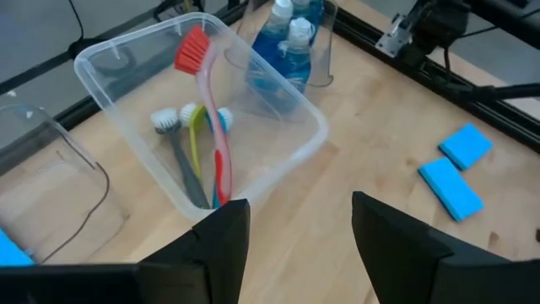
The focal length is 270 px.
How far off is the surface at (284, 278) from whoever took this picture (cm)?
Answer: Maybe 36.0 centimetres.
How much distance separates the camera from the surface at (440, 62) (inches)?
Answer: Estimated at 24.8 inches.
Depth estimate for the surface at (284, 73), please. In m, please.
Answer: The surface at (284, 73) sits about 0.416 metres away.
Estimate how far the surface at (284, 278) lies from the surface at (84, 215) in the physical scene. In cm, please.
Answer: Close to 27.6 centimetres.
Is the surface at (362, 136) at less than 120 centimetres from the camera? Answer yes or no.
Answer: Yes
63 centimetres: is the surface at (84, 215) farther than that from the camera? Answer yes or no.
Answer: No
